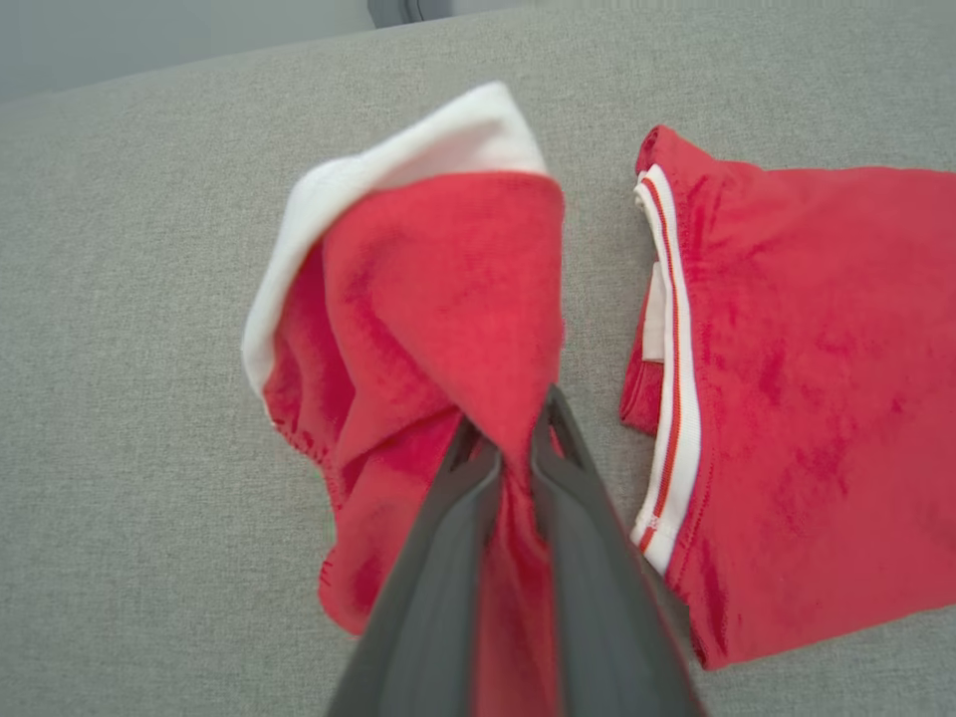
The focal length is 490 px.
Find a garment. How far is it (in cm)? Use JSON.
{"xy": [880, 386], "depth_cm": 19.4}
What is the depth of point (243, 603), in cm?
22.0
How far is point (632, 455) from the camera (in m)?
0.22
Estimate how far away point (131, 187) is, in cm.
30.7
